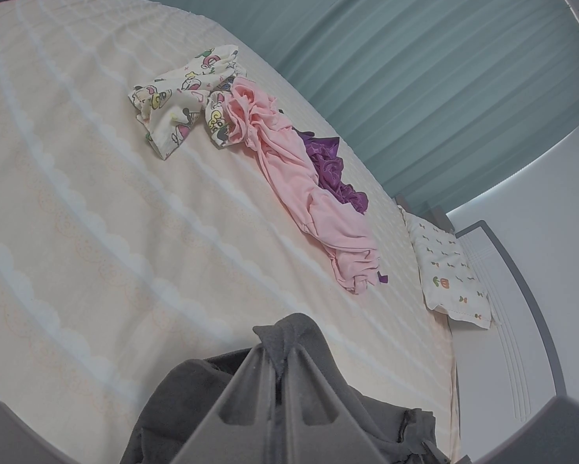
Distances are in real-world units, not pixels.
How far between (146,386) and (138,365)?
16 mm

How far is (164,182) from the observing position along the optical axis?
0.644 ft

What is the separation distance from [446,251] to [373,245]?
0.901 m

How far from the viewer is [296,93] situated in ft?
3.040

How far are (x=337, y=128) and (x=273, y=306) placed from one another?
1.419m

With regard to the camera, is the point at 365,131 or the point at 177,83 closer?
the point at 177,83

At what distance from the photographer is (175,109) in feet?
0.691

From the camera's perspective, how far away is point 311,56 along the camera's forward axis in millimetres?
1086

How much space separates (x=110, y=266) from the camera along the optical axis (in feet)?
0.409

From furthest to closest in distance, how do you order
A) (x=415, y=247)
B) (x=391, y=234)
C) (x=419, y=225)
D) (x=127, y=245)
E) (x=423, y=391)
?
(x=419, y=225), (x=415, y=247), (x=391, y=234), (x=423, y=391), (x=127, y=245)

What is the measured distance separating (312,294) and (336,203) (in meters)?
0.152

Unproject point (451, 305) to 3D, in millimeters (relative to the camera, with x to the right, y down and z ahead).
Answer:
(638, 279, 646)

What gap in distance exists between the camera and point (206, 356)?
144 mm

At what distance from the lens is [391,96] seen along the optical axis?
1.105m

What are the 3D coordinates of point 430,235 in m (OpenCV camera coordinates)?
(0.779, 0.012, 0.998)

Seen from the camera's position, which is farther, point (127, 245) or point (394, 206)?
point (394, 206)

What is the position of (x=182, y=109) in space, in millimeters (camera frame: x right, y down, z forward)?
(-140, -165, 227)

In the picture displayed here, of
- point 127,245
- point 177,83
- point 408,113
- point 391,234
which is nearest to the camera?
point 127,245

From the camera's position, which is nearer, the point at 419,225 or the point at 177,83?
the point at 177,83

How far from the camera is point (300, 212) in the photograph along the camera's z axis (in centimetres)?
31.8

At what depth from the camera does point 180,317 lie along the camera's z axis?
0.146 meters

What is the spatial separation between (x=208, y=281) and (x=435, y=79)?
1.611 metres

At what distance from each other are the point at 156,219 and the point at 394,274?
59.9 centimetres
